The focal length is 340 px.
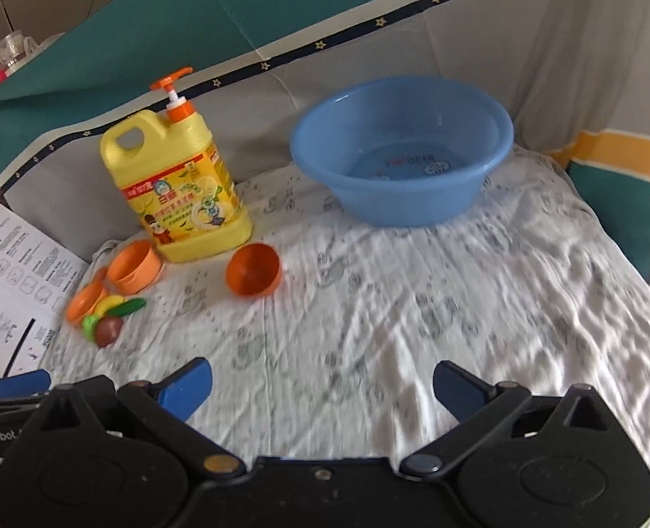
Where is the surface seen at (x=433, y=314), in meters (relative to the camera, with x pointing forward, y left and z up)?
(0.309, -0.102, -0.046)

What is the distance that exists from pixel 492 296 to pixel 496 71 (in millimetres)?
362

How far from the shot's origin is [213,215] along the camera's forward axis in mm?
438

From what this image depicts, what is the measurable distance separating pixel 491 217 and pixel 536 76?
273 mm

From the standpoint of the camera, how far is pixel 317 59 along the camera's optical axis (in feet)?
1.48

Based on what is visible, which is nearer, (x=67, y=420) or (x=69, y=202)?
(x=67, y=420)

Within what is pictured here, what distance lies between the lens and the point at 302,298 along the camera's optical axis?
0.37 m

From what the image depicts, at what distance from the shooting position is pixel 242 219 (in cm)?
46.7

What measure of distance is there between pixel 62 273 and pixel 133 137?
14.35 inches

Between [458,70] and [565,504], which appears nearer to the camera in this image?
[565,504]

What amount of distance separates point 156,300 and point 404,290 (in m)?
0.33

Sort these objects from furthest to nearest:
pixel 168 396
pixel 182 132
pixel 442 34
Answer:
pixel 442 34 > pixel 182 132 > pixel 168 396

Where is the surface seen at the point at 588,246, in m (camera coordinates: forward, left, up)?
(0.299, -0.293, 0.024)

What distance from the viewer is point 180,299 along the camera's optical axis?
43.2 centimetres

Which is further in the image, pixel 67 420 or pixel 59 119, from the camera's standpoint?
pixel 59 119

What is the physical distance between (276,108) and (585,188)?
500 mm

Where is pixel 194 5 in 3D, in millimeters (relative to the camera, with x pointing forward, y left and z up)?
(357, 180, 367)

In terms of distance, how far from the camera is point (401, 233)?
0.40 metres

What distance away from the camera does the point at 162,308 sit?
1.396ft

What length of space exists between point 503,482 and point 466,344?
0.25m

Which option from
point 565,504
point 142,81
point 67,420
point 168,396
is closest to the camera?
point 565,504

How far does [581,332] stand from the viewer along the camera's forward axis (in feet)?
0.78

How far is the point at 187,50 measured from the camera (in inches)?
16.64
